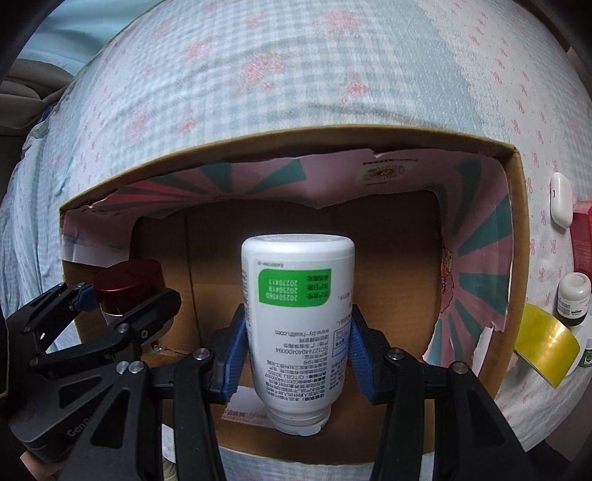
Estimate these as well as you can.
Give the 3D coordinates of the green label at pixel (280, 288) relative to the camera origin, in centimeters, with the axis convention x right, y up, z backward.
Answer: (-0.6, -1.2, -7.9)
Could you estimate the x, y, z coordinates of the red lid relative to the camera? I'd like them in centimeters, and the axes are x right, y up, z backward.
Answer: (-10.4, -2.0, -10.5)
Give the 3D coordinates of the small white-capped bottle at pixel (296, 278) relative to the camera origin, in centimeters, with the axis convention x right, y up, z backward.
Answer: (0.0, -0.8, -7.8)
